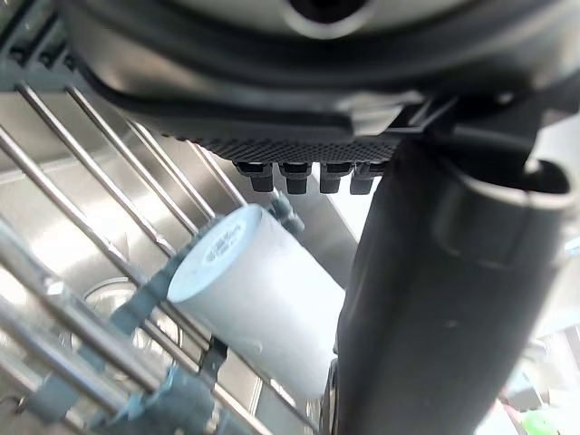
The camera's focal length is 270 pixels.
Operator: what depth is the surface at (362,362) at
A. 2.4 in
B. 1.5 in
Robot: A. 2.4 in
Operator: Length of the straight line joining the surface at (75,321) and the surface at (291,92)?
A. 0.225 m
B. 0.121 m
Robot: B. 0.121 m
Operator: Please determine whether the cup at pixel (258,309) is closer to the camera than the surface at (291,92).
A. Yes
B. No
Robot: B. No
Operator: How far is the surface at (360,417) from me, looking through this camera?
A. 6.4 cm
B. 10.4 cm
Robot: A. 6.4 cm
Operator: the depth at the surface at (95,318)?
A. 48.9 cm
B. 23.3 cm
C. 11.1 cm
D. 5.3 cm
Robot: C. 11.1 cm
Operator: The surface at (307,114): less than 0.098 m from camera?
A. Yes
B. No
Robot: A. Yes
